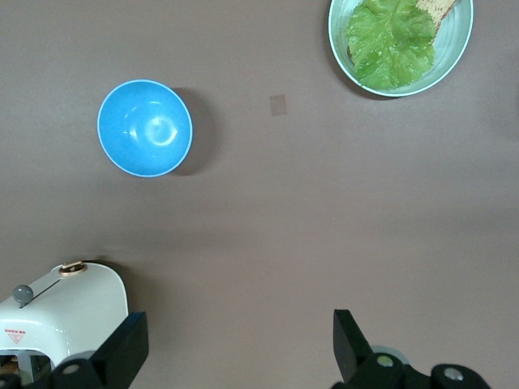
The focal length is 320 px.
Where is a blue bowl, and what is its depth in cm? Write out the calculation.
Pixel: (144, 125)
Endpoints: (144, 79), (144, 177)
Size in the image = 177 − 79 = 98 px
Actual size ≈ 13.5 cm
Depth = focal length × actual size ÷ size in the image = 320 × 13.5 ÷ 98 = 44.1 cm
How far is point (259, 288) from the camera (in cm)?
53.8
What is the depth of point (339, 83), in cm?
47.0
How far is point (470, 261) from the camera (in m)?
0.519
